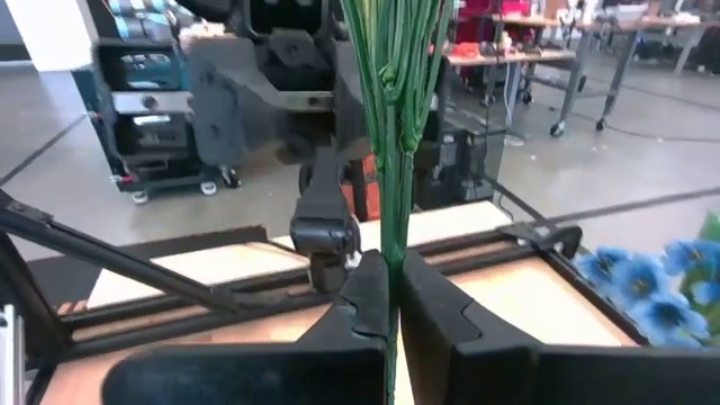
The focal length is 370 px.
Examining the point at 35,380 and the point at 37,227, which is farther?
the point at 35,380

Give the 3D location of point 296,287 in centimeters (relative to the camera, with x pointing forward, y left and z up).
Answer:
(55.3, 10.2, -12.7)

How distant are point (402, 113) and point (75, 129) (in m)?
4.969

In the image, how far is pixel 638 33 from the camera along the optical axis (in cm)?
352.6

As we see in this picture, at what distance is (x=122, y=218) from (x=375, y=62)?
2790mm

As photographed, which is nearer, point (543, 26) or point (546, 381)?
point (546, 381)

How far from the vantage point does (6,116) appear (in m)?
4.052

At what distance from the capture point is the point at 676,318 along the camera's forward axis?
0.605 ft

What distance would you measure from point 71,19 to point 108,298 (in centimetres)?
494.8

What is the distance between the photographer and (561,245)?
2.093 feet

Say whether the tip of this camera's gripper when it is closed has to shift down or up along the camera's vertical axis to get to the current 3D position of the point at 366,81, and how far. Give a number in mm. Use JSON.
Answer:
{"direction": "up", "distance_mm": 51}

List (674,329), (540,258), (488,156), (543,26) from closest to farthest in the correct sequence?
(674,329) < (540,258) < (488,156) < (543,26)

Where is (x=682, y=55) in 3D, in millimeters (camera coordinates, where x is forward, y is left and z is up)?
(5022, -4481, 2089)

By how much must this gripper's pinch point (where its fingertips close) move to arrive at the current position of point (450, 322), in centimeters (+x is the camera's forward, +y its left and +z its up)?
(-4.4, -0.5, -0.3)

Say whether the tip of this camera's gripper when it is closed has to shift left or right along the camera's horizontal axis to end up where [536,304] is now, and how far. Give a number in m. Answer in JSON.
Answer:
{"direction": "right", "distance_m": 0.249}

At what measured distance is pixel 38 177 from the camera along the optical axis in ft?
9.555

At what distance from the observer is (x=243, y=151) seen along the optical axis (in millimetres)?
168

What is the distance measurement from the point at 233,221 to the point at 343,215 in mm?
2068

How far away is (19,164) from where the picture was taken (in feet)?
10.048

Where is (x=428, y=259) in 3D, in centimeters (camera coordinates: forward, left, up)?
(61.1, -11.0, -9.3)

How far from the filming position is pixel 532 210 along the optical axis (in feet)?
8.099

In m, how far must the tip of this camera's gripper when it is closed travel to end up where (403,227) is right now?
0.015

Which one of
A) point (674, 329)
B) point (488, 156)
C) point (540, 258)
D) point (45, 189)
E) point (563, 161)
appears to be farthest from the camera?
point (563, 161)

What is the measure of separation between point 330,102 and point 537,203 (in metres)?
2.696

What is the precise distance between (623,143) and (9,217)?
437.0 cm

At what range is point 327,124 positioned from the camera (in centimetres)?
20.4

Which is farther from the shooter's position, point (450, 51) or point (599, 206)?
point (450, 51)
